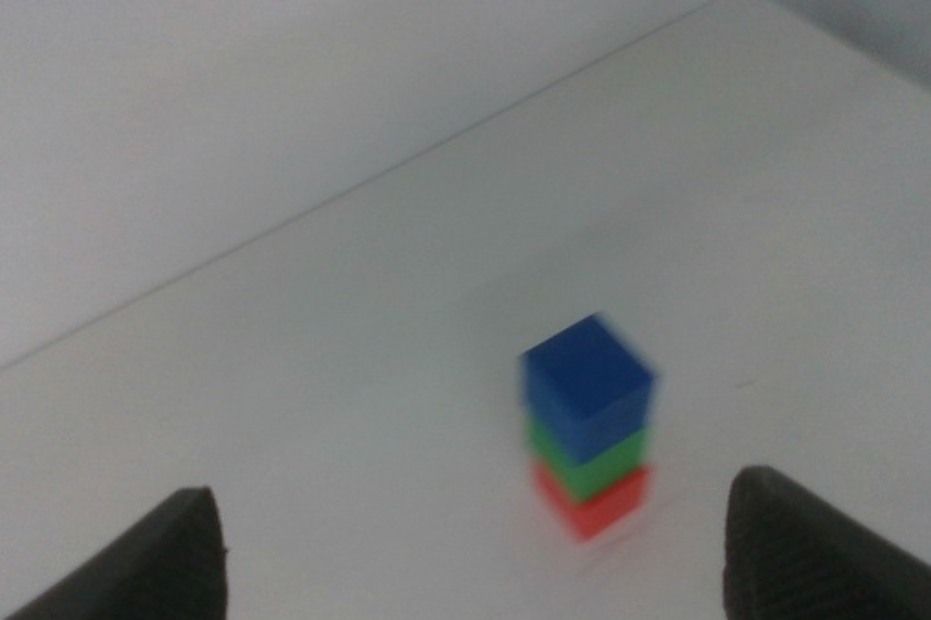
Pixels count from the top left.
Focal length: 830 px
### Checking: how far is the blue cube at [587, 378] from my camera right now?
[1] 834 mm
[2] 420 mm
[2] 420 mm

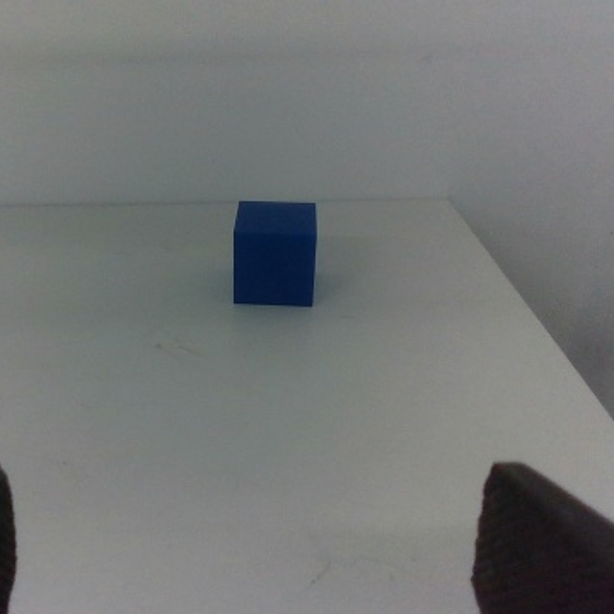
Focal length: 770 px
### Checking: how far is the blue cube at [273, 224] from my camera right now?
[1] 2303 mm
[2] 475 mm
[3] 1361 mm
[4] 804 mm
[2] 475 mm

